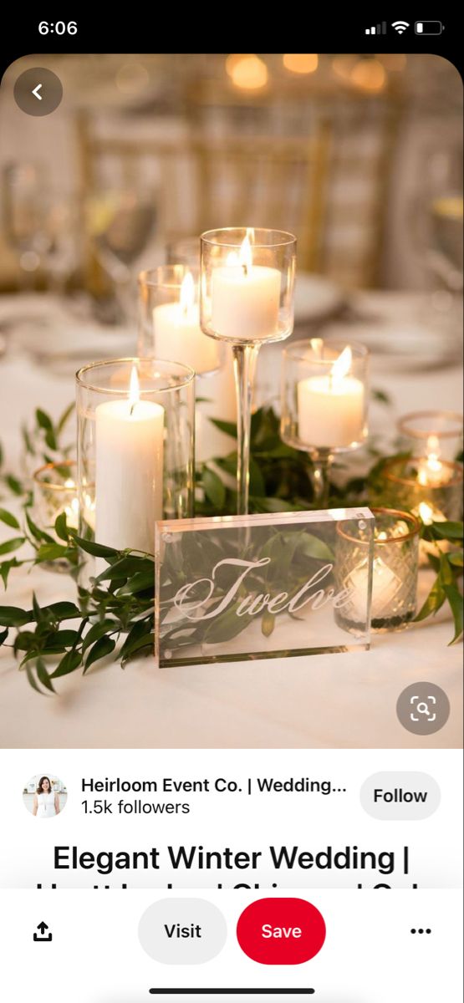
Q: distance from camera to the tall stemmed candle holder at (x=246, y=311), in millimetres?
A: 1151 mm
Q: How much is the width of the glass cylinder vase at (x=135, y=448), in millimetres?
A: 88 mm
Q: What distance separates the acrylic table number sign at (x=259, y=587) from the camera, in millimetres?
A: 1118 mm
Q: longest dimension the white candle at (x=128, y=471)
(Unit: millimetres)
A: 138 mm
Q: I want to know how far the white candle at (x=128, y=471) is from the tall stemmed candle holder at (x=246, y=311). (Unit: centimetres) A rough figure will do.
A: 15 cm
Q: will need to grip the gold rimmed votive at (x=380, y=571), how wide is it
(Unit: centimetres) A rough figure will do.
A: 6 cm
